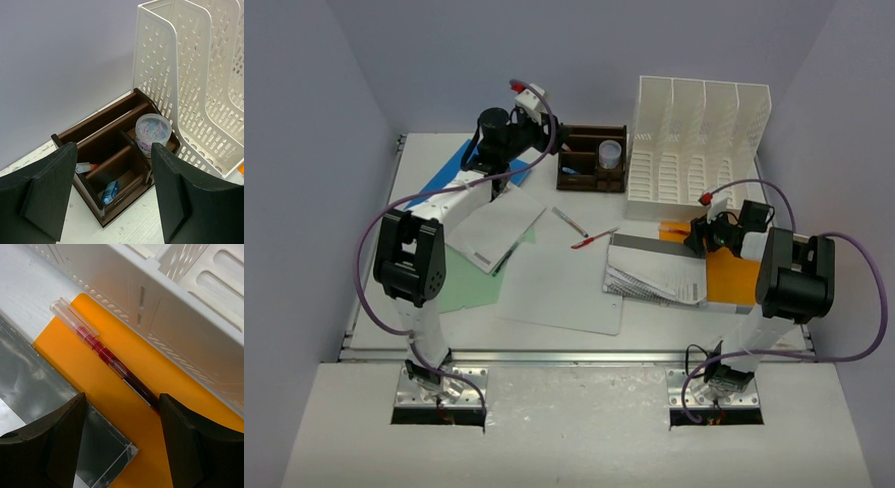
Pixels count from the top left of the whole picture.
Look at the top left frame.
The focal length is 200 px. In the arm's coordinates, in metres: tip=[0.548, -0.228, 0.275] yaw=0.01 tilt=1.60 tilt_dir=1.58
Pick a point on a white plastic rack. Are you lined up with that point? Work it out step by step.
White plastic rack: at (201, 91)
Where the gripper would land if it went straight down: (117, 232)
Offset right in the picture ≈ 0.165 m
Offset up in the picture ≈ 0.217 m
Picture right, in the arm's axes = (cos(yaw), sin(yaw)) = (cos(0.01), sin(0.01)) = (1.000, 0.010)
Picture up, in the arm's axes = (-sin(yaw), cos(yaw)) = (-0.010, 1.000)
Move = offset right * picture right + offset up * picture up = 0.165 * (1.000, 0.010) + 0.217 * (-0.010, 1.000) = (0.163, 0.219) m
New position = tip + move = (0.548, -0.228) + (0.163, 0.219) = (0.711, -0.009) m
Distance to move = sqrt(0.163^2 + 0.219^2) = 0.273 m
Lined up (within 0.02 m)? 0.273 >= 0.02, so no
